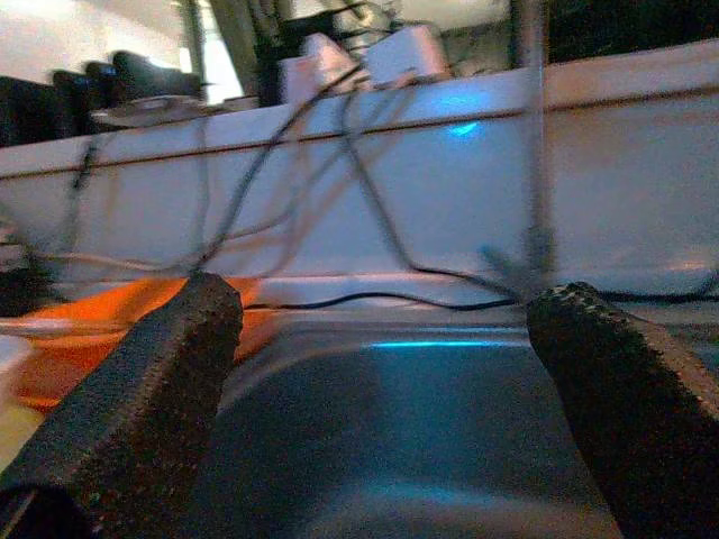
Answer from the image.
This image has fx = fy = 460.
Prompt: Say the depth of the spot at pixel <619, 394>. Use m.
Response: 0.073 m

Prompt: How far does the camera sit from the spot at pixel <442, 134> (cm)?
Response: 45.7 cm

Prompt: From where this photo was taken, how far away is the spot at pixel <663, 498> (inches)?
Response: 2.5 in

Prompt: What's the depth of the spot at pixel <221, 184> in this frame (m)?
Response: 0.537 m

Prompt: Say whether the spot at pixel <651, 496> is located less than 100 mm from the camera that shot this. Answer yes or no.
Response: yes

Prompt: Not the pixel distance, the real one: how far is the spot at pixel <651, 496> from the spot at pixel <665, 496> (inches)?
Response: 0.1 in

